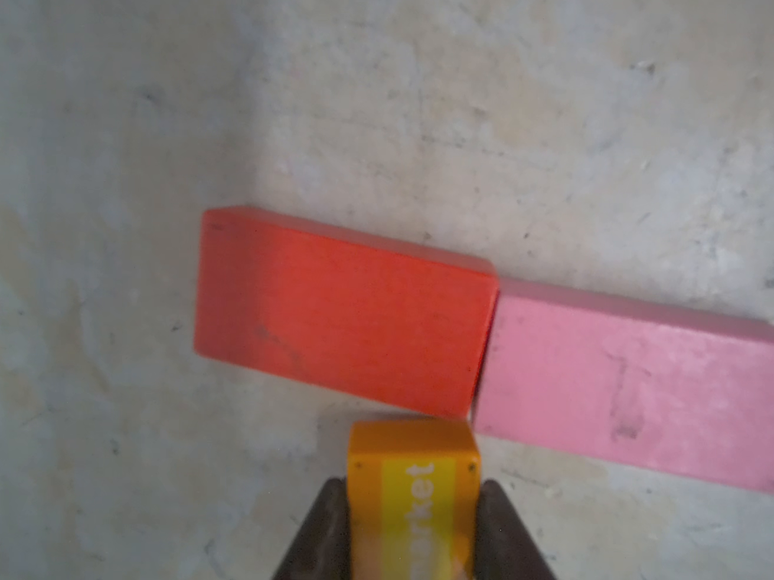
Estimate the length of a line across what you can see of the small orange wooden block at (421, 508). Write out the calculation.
True size ≈ 2.5 cm
Opposite edges: (350, 508), (475, 508)
Apparent size = 475 − 350 = 125 px
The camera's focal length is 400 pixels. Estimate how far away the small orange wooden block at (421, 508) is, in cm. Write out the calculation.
Depth = focal length × true size ÷ apparent size = 400 × 2.5 ÷ 125 = 8.0 cm
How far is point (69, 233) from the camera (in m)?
0.095
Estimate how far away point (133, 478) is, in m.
0.107
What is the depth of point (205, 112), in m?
0.086
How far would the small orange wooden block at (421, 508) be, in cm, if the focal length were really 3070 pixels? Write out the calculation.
Depth = focal length × true size ÷ apparent size = 3070 × 2.5 ÷ 125 = 61.4 cm
